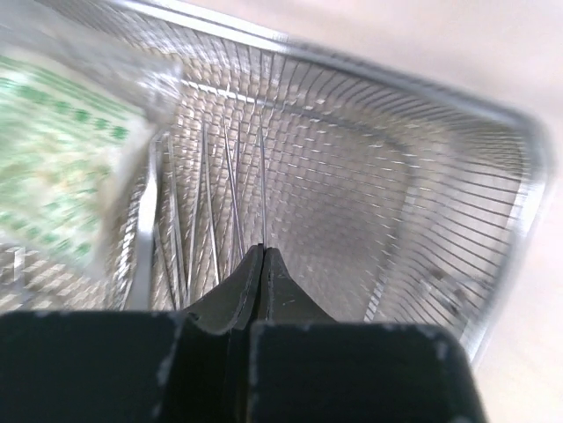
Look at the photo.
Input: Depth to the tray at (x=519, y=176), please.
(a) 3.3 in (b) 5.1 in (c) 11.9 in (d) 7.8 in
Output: b
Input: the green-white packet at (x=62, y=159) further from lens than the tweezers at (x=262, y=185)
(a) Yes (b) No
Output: b
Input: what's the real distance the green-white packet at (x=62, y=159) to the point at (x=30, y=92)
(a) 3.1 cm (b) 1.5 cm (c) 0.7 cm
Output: a
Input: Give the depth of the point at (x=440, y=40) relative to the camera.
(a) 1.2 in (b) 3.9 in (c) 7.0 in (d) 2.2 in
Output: c
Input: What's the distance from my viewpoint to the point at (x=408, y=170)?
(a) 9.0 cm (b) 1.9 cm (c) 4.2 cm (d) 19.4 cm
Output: d
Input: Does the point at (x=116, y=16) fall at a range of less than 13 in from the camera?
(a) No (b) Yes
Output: b
